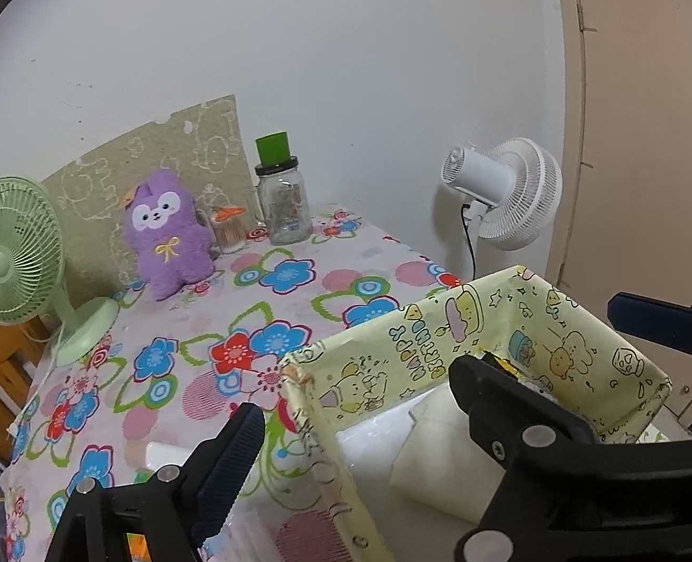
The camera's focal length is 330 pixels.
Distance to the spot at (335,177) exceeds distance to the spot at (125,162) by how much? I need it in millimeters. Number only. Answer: 212
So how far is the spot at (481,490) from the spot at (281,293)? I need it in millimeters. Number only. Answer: 338
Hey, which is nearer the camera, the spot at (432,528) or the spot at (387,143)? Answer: spot at (432,528)
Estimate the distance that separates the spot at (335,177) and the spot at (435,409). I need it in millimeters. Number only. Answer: 584
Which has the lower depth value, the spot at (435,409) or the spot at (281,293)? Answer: spot at (435,409)
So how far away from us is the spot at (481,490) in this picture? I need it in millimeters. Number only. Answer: 156
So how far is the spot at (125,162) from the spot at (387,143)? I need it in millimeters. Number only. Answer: 556
